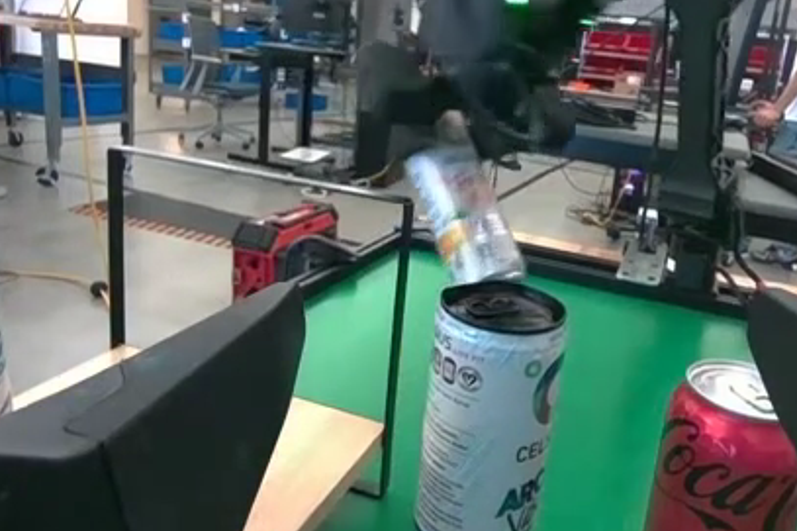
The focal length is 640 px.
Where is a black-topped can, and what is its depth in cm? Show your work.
Position in the image: (498, 320)
Edge pixels: (425, 410), (549, 424)
Size in the image = sqrt((549 - 425)^2 + (424 - 410)^2) = 125 px
Actual size ≈ 5.3 cm
Distance = focal length * actual size / size in the image = 640 * 5.3 / 125 = 27.1 cm
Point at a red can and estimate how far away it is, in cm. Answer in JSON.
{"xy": [729, 477], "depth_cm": 26.3}
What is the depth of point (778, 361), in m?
0.10
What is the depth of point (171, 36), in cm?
497.6
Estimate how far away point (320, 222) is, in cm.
267.2
